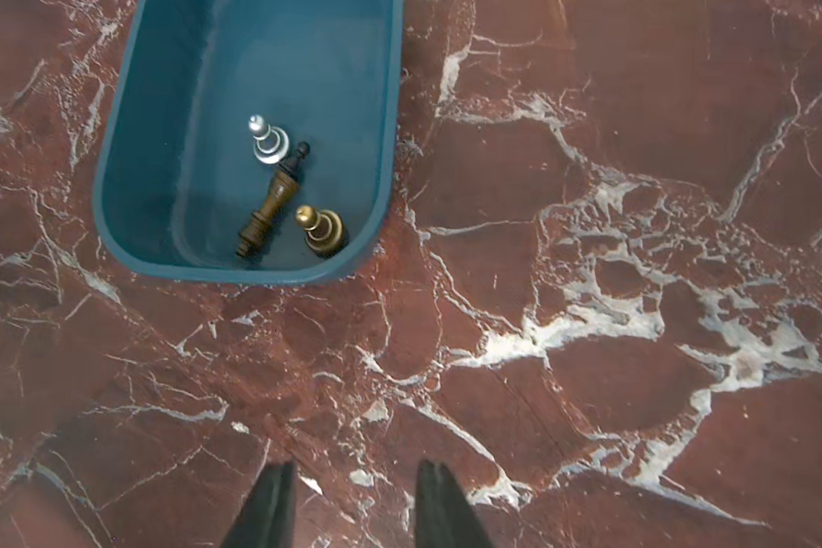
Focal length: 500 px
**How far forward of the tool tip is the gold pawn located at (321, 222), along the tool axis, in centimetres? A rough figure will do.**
20 centimetres

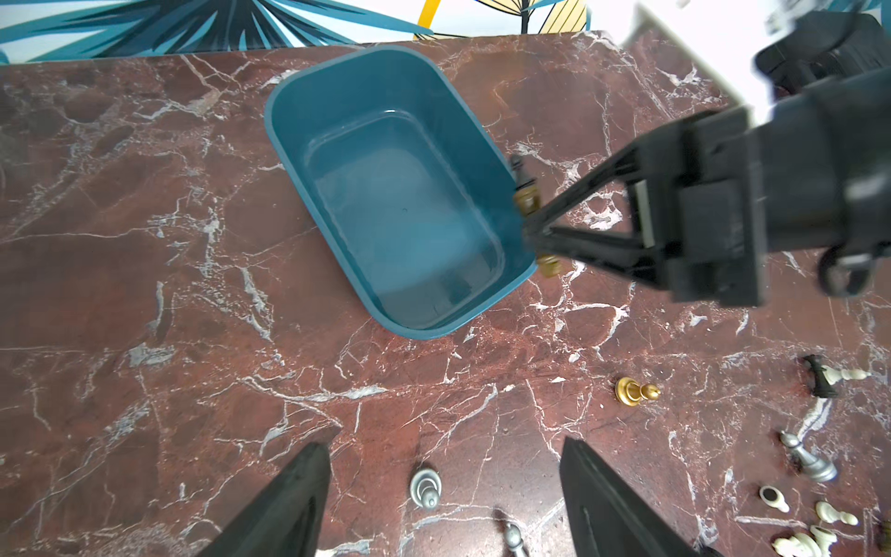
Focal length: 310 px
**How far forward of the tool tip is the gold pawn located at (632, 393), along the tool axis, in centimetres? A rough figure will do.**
15 centimetres

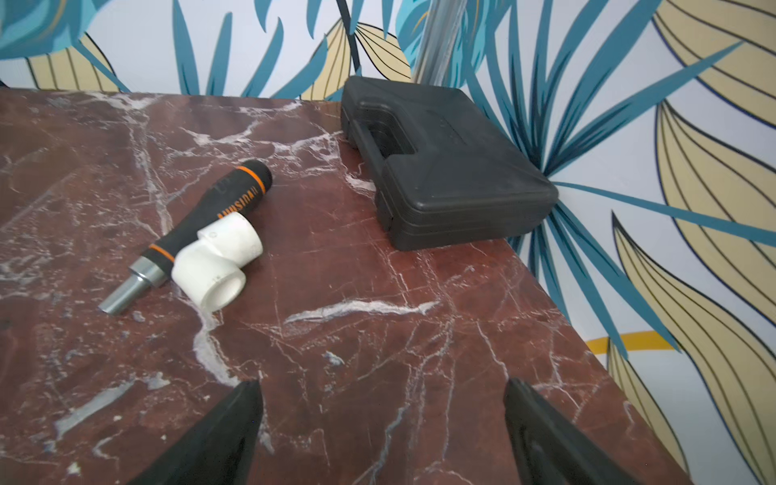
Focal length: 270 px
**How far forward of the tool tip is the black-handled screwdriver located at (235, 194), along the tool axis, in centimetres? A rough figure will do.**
16 centimetres

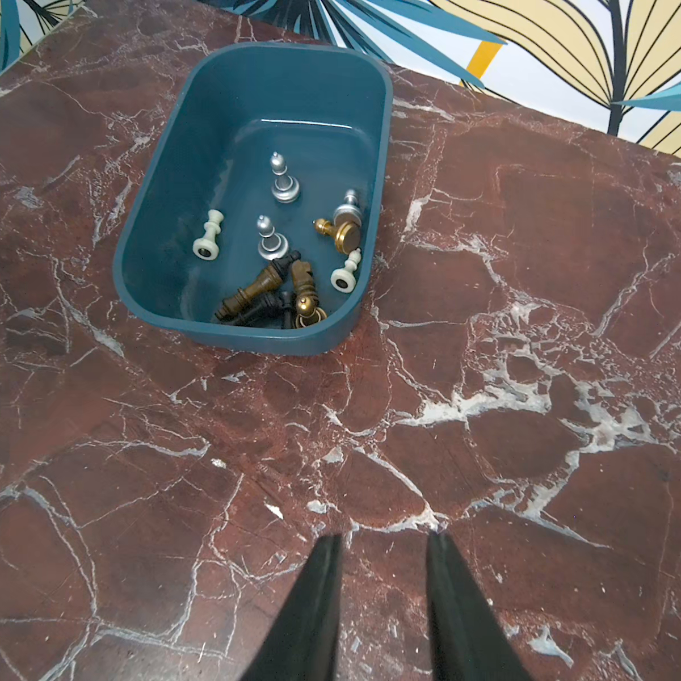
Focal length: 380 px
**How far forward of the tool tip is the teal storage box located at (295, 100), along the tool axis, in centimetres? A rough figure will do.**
34 centimetres

